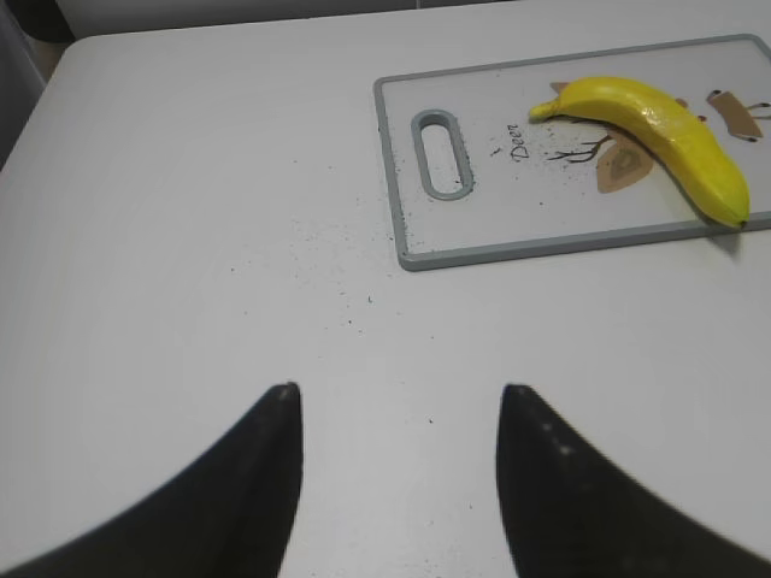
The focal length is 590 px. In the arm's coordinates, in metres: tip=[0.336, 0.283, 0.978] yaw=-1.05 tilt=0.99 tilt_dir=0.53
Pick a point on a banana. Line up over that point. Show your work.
Banana: pixel (630, 105)
Where the gripper would land: below the picture
Error right in the picture ≈ 0.183 m
Error up in the picture ≈ 0.337 m
Picture right, in the arm's axes = (cos(yaw), sin(yaw)) = (cos(-1.05), sin(-1.05)) = (0.498, -0.867)
Picture up, in the arm's axes = (-sin(yaw), cos(yaw)) = (0.867, 0.498)
Move = error right × picture right + error up × picture up = 0.183 × (0.498, -0.867) + 0.337 × (0.867, 0.498) = (0.383, 0.009) m
New position = tip + move = (0.336, 0.283) + (0.383, 0.009) = (0.719, 0.292) m
Distance to move = √(0.383² + 0.009²) = 0.383 m
Lined up to begin with (within 0.02 m)? 0.383 ≥ 0.02, so no
